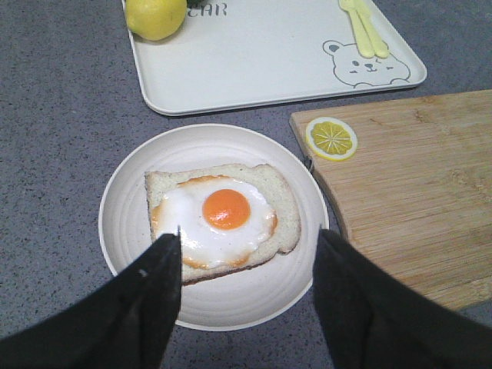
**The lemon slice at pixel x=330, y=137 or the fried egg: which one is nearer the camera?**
the fried egg

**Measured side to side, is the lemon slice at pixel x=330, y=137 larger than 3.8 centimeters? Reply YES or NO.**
YES

